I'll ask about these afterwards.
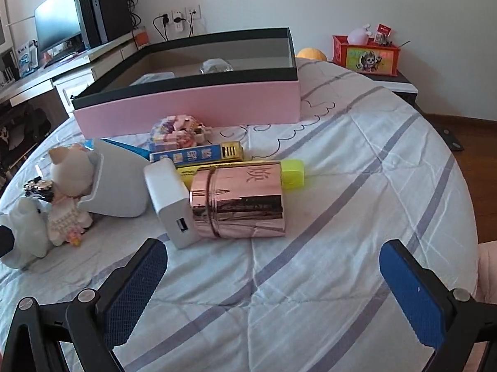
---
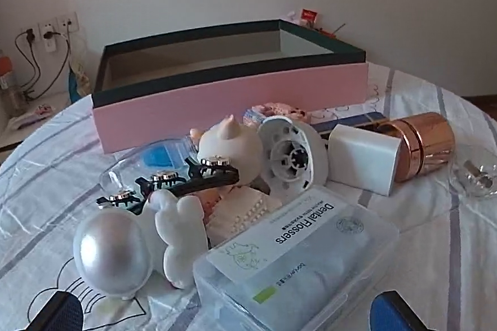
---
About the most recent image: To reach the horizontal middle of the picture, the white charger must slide left.
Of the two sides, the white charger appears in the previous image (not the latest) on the left.
